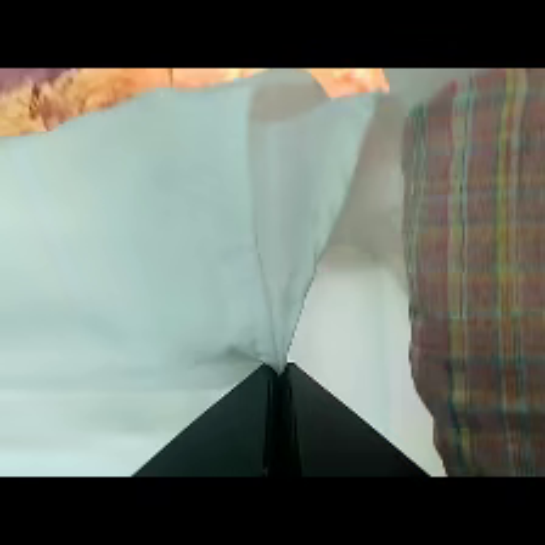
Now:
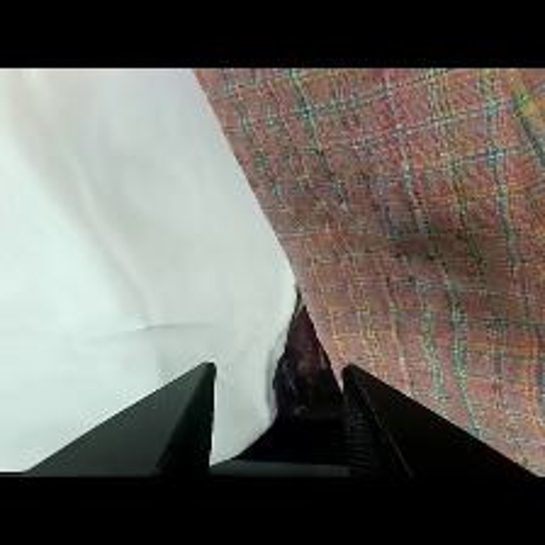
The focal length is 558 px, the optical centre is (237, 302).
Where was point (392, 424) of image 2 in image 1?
on the gripper
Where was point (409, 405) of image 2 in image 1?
on the gripper
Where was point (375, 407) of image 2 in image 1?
on the gripper
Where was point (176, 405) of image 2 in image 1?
on the gripper
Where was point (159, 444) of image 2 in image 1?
on the gripper
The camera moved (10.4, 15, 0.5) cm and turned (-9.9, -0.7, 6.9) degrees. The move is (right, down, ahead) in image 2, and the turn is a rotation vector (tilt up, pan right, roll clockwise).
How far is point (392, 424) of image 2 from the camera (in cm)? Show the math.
Same point in image 1: it moves with the camera, so can't triangulate
Estimated depth ≈ 12.9 cm
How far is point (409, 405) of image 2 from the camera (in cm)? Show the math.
Same point in image 1: it moves with the camera, so can't triangulate
Estimated depth ≈ 13.9 cm
